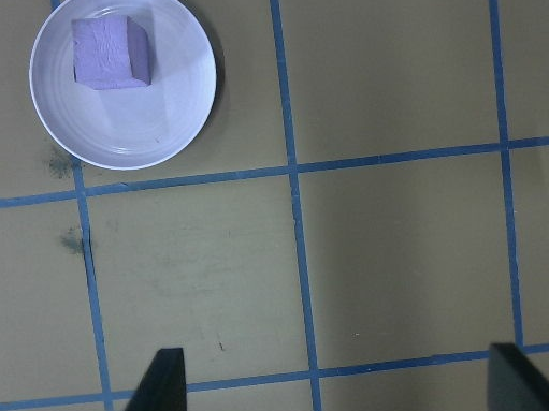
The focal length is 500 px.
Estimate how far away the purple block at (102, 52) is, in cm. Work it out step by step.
Physical size ≈ 7.5 cm
Edge pixels: (74, 54), (147, 50)
Apparent size = √((147 − 74)² + (54 − 50)²) = 73 px
Depth = focal length × physical size / apparent size = 500 × 7.5 / 73 = 51.4 cm
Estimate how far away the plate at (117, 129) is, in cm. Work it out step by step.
Physical size ≈ 19.6 cm
Edge pixels: (29, 75), (215, 75)
Apparent size = 215 − 29 = 186 px
Depth = focal length × physical size / apparent size = 500 × 19.6 / 186 = 52.7 cm
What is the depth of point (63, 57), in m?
0.54
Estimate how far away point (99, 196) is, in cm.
55.7
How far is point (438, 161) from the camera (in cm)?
55.8
